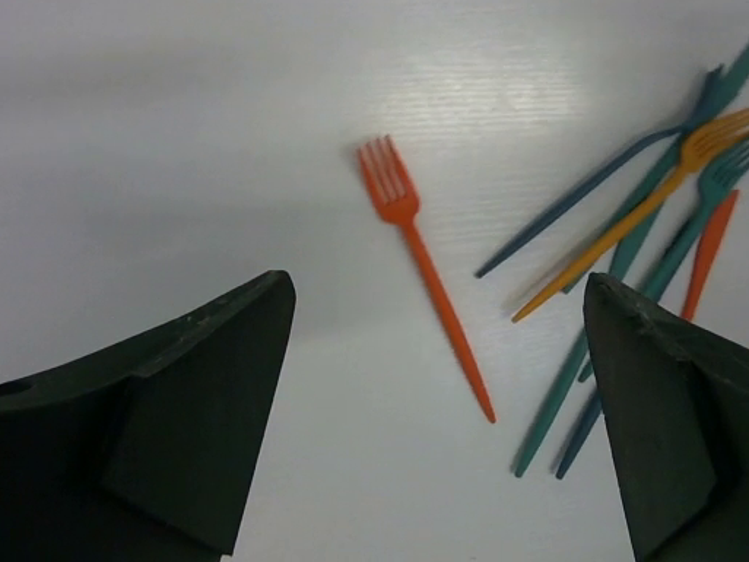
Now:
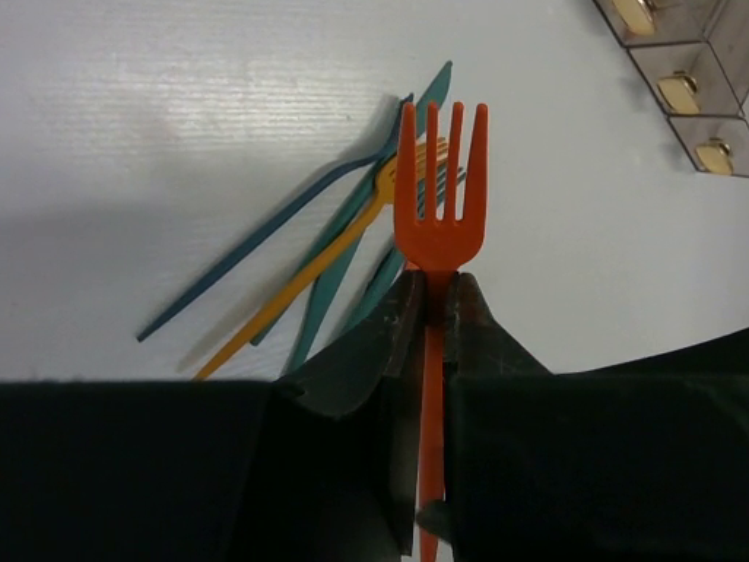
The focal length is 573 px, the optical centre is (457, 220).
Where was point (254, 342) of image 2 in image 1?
[565, 290]
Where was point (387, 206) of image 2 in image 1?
[690, 175]
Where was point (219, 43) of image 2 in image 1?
[549, 28]
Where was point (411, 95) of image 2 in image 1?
[720, 66]
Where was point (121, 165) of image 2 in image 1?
[472, 134]
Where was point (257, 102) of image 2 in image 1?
[577, 79]
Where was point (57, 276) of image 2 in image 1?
[425, 220]
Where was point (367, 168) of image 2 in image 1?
[672, 138]
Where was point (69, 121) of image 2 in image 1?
[439, 99]
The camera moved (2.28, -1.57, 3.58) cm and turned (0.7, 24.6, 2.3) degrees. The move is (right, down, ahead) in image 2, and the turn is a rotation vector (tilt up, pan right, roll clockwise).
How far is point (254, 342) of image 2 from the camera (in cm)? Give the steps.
Same point in image 1: (565, 290)
Lens distortion: small
Without the rotation = (565, 290) rotated by (-0.7, -24.6, -2.3) degrees = (318, 299)
Disparity in x = 318 - 254 = 64 px
Pixels from centre = 318 - 457 = -139 px
Depth = (focal length * move right - pixels from centre * move ahead) / disparity = (573 * 2.28 - (-139) * 3.58) / 64 = (1306.44 - (-497.62)) / 64 = 1804.06 / 64 = 28.2 cm
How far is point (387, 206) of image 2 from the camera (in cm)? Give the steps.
Same point in image 1: (690, 175)
Lens distortion: small
Without the rotation = (690, 175) rotated by (-0.7, -24.6, -2.3) degrees = (431, 181)
Disparity in x = 431 - 387 = 44 px
Pixels from centre = 431 - 457 = -26 px
Depth = (focal length * move right - pixels from centre * move ahead) / disparity = (573 * 2.28 - (-26) * 3.58) / 44 = (1306.44 - (-93.08)) / 44 = 1399.52 / 44 = 31.8 cm
